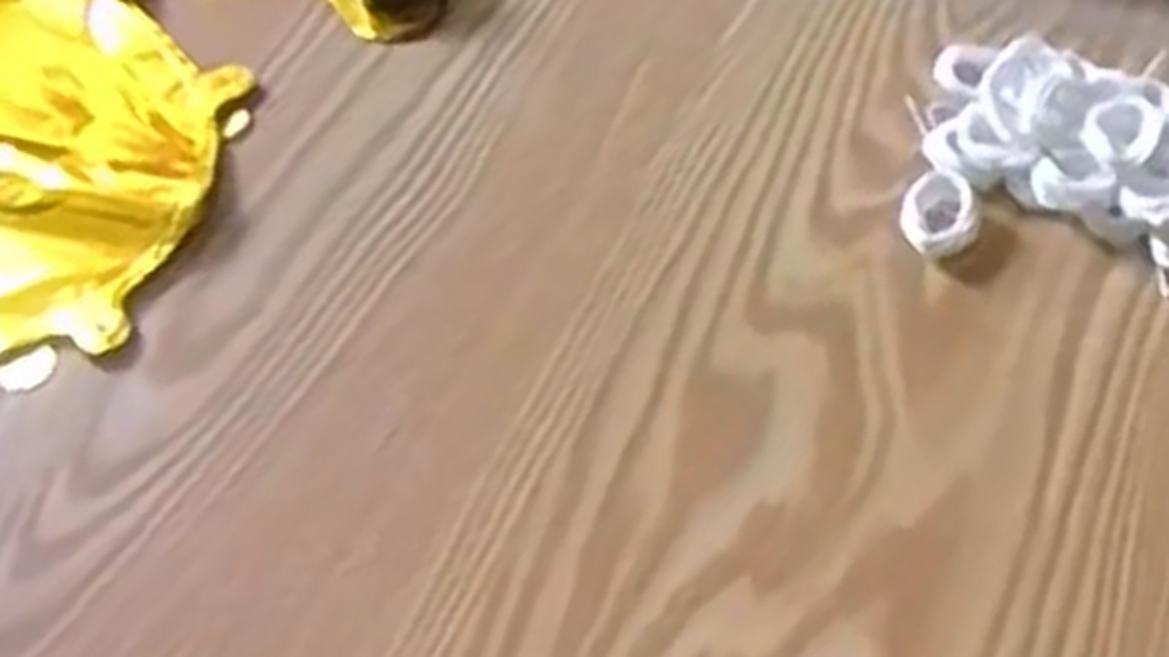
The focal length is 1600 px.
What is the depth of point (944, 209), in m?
0.500
